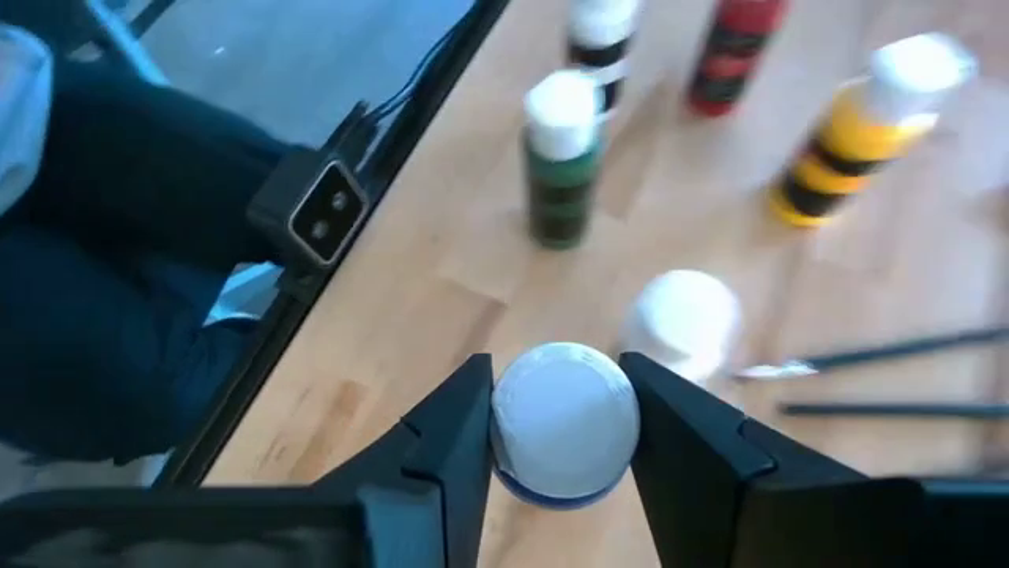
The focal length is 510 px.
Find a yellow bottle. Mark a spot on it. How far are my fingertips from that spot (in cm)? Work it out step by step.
Where the fingertips would meet: at (564, 370), depth ≈ 10.9 cm
Yellow bottle: at (885, 109), depth ≈ 19.6 cm
Forward = object depth − fingertip depth = 19.6 − 10.9 = 8.7 cm
Right of the fingertips ≈ 13.3 cm
Down from the fingertips ≈ -8.6 cm
Straight-line distance = √(forward² + right² + down²) = √(8.7² + 13.3² + (-8.6)²) = 18.1 cm
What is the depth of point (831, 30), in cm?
32.0
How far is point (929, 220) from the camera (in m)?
0.27
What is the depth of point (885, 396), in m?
0.24
